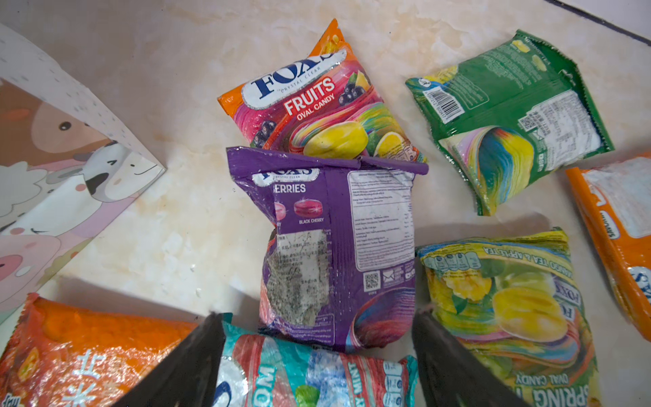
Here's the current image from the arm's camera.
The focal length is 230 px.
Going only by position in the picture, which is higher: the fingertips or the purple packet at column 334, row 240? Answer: In the picture, the purple packet at column 334, row 240 appears higher than the fingertips.
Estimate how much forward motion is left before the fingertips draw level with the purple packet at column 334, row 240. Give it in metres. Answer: Around 0.056 m to go.
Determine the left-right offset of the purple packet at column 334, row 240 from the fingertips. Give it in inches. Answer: I'd say 0.4 in to the right.
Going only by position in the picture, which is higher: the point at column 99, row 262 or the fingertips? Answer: The point at column 99, row 262 is higher in the picture.
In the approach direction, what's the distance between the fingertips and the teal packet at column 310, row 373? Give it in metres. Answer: Around 0.018 m forward.
